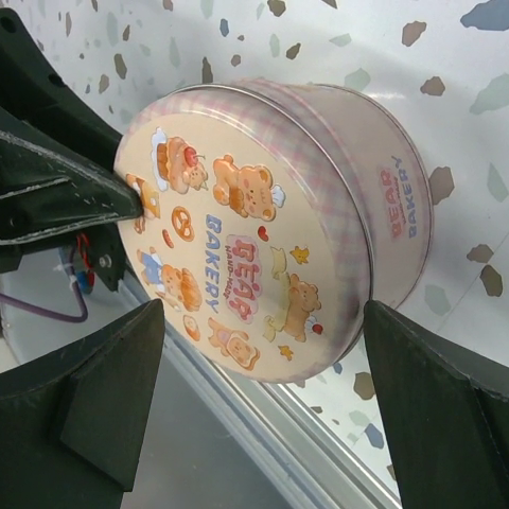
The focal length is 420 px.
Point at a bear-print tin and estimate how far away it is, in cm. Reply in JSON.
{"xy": [257, 243], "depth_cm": 15.7}
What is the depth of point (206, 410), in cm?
36.7
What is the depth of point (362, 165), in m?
0.146
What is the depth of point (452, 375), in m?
0.082
